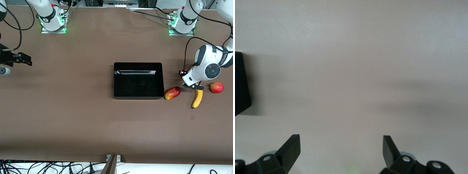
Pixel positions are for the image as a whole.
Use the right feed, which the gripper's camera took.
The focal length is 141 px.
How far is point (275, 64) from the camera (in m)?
0.524
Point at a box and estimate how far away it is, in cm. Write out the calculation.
Position in the image: (240, 83)
Endpoints: (243, 59), (243, 111)
Size in pixels = 111 - 59 = 52 px
True size ~ 19.6 cm
Distance = focal length * true size / size in pixels = 141 * 19.6 / 52 = 53.1 cm
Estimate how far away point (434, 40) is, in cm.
46.3
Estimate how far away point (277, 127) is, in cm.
59.5
